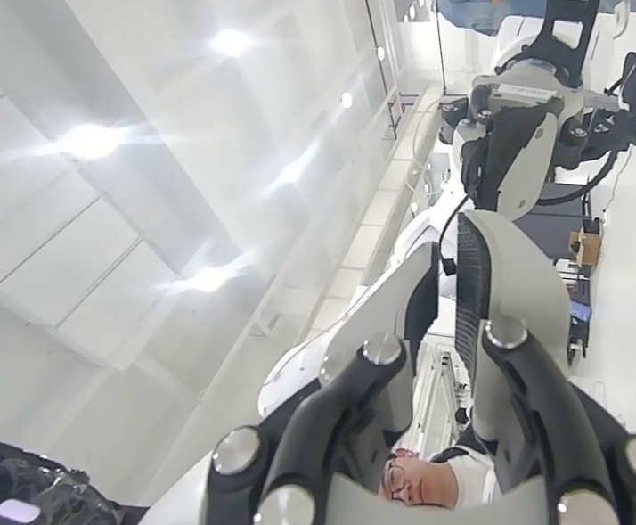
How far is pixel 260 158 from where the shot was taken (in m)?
4.73

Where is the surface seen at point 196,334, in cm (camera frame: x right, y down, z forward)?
(-109.6, 69.8, 454.7)

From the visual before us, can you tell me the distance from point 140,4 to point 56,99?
3.310 ft

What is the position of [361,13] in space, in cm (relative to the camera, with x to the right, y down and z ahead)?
(63.5, -360.8, 562.4)

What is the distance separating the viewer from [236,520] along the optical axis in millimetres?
71

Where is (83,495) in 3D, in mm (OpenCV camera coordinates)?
(-257, 273, 599)

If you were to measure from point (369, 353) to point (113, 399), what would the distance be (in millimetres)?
4451

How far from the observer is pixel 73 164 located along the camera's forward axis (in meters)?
3.71

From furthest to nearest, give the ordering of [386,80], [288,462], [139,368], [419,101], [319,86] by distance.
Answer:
[419,101], [386,80], [319,86], [139,368], [288,462]

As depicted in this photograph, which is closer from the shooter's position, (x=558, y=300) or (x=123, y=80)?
(x=558, y=300)

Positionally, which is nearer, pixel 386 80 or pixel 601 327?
pixel 601 327

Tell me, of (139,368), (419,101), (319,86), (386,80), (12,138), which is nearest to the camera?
(12,138)

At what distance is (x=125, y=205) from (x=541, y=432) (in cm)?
420.3

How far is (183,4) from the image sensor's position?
3935 mm

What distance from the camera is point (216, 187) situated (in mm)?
4378

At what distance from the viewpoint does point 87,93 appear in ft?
12.09

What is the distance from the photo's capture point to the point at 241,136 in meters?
4.53

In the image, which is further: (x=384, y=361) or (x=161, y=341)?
(x=161, y=341)

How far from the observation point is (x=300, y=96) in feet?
16.50

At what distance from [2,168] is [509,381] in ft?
13.16

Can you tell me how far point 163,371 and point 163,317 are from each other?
505 mm

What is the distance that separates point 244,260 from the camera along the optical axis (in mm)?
4772

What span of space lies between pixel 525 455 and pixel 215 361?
15.987ft
